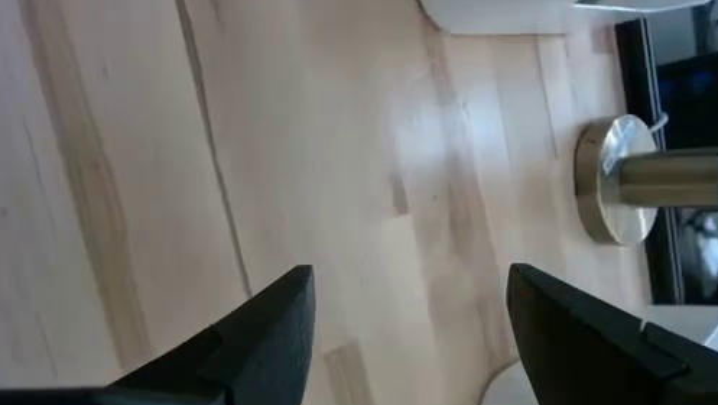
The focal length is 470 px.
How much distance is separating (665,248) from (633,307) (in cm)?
6.0

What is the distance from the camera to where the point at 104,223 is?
14.4 centimetres

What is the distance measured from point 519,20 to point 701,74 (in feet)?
8.486

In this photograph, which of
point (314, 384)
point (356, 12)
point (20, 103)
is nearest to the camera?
point (20, 103)

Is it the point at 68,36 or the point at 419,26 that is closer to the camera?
the point at 68,36

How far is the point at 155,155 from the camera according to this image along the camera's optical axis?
0.154 metres

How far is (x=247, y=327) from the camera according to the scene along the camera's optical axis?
0.242ft

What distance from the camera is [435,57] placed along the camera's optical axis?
0.793 feet

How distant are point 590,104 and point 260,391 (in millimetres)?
354

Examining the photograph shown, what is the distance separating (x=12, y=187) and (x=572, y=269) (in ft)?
1.022

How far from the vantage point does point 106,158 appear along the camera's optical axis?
14.6 centimetres

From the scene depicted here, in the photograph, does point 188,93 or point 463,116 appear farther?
point 463,116

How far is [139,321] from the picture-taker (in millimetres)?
148

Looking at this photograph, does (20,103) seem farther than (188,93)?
No

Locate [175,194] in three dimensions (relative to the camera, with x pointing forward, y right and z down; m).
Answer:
(0.158, -0.060, -0.003)

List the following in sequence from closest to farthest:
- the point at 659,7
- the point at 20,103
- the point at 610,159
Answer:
the point at 20,103, the point at 659,7, the point at 610,159

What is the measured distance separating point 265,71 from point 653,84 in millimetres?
352

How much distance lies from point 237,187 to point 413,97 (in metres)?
0.103

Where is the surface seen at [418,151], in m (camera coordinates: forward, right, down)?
(0.230, 0.029, -0.025)

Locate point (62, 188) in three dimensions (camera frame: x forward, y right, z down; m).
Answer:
(0.138, -0.085, -0.004)

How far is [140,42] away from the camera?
0.505 ft

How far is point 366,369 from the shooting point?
202 mm

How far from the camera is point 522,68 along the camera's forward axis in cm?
29.2
